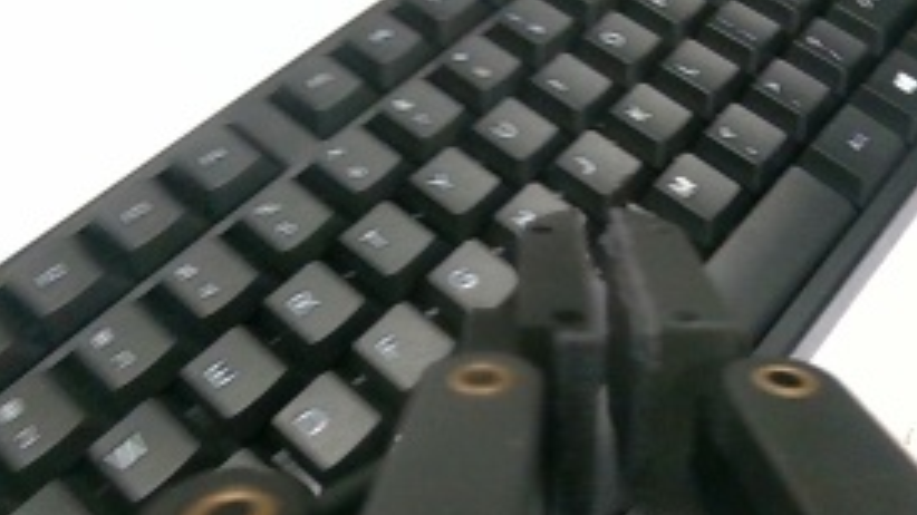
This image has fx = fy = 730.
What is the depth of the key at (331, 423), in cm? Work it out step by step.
Actual size ≈ 1.4 cm
Edges: (297, 458), (359, 396)
Size in pixels = √((359 - 297)² + (458 - 396)²) = 88 px
Depth = focal length · actual size / size in pixels = 730 · 1.4 / 88 = 11.6 cm
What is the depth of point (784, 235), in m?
0.15
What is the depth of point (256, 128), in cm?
15.7
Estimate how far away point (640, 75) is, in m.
0.17
